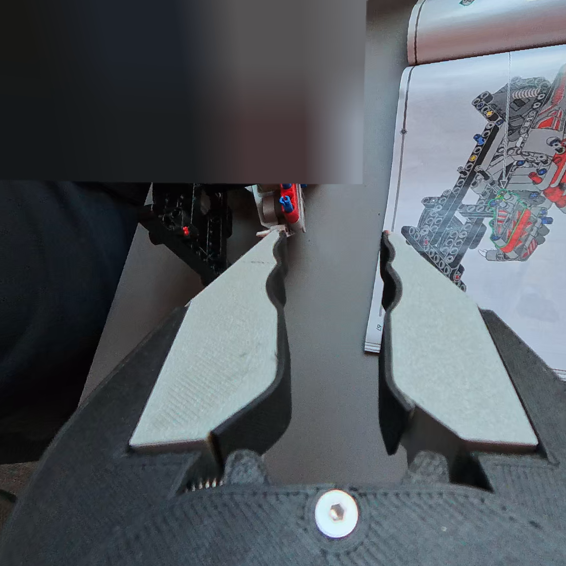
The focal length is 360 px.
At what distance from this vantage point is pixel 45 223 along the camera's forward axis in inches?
10.86

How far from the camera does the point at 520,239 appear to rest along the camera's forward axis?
162 mm

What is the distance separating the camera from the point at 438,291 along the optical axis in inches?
3.72

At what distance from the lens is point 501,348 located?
7.6 cm

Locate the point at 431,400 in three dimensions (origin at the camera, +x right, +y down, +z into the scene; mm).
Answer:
(30, 23, 67)

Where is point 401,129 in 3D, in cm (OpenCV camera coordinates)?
(7.7, -9.8, 21.3)

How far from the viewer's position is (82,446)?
0.069 meters

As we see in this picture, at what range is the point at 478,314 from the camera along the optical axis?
8.6 centimetres

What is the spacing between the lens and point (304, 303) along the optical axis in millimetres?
206

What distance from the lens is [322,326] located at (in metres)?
0.196

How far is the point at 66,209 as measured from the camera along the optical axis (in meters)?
0.286
